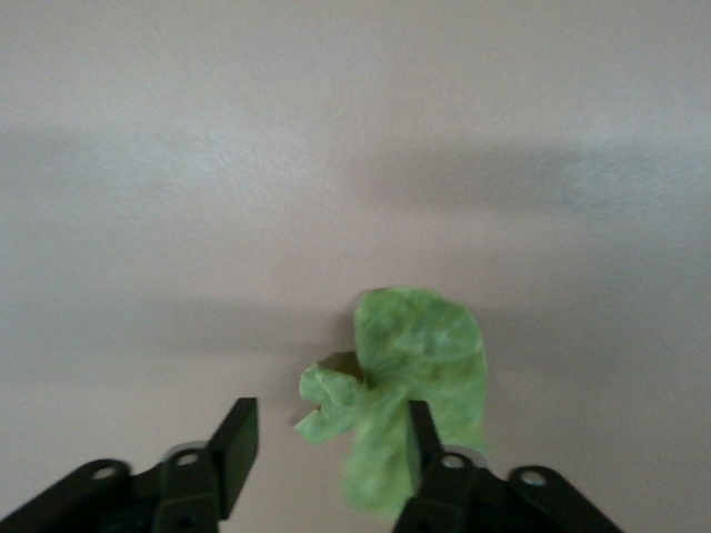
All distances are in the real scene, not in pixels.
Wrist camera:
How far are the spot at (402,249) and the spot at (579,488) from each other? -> 19.0 centimeters
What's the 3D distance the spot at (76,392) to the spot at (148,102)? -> 18.4 centimeters
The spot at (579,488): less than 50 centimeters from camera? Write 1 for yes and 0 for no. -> 1
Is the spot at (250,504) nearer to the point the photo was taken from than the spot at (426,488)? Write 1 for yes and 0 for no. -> 0
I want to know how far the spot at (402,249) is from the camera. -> 24.0 centimeters
